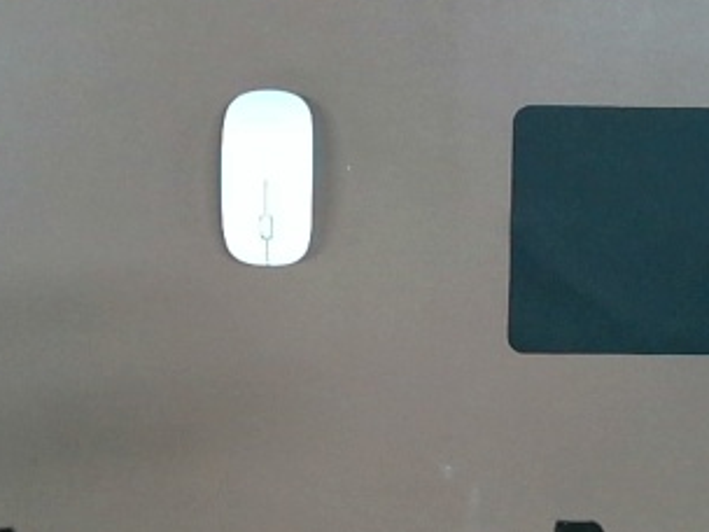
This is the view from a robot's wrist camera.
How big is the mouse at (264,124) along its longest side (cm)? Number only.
11.3
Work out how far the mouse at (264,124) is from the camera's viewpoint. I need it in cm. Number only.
57.9
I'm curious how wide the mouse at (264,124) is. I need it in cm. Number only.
6.0
